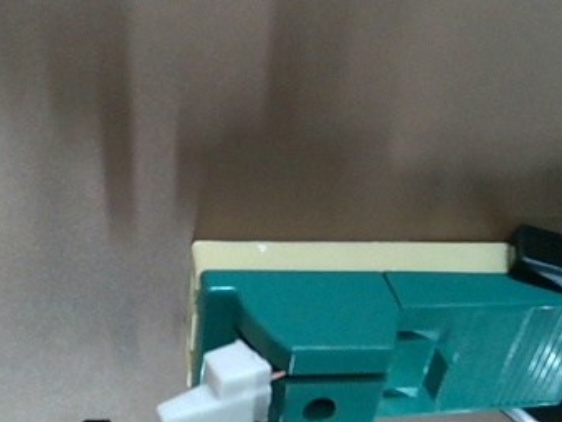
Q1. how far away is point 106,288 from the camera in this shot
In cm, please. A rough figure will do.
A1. About 18 centimetres.

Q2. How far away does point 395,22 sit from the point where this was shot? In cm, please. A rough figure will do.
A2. About 17 centimetres.

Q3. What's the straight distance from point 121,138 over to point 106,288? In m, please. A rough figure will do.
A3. About 0.05 metres.

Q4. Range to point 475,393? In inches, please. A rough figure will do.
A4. About 8 inches.

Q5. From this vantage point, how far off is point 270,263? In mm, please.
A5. About 179 millimetres.

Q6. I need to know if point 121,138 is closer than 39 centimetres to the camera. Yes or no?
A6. Yes.

